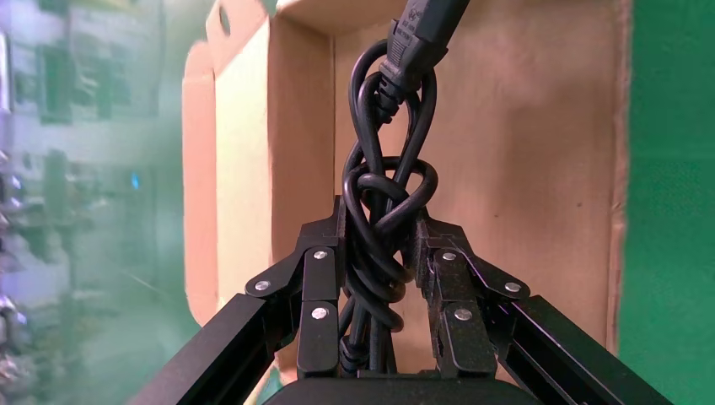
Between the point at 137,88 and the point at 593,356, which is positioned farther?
the point at 137,88

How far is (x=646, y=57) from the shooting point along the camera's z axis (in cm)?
15.6

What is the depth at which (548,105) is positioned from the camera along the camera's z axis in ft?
0.59

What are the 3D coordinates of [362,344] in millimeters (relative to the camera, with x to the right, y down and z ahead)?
(2, 59, 158)

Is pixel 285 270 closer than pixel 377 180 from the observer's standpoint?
Yes

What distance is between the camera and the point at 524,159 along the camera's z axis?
188mm

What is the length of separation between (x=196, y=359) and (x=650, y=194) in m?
0.18

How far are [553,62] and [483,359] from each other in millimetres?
155

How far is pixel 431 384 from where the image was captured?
72 mm

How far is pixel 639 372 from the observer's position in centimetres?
16.6

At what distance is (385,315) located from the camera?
0.496ft

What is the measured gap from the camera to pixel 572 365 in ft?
0.28

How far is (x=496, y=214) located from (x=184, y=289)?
14.44 inches

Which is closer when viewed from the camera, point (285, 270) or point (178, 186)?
point (285, 270)

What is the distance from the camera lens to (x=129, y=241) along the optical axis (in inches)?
20.02

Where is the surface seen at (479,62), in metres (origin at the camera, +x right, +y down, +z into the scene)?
(0.066, -0.079, 0.198)

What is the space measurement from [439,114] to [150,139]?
0.38 meters

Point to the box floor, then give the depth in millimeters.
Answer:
(523, 169), 189 millimeters
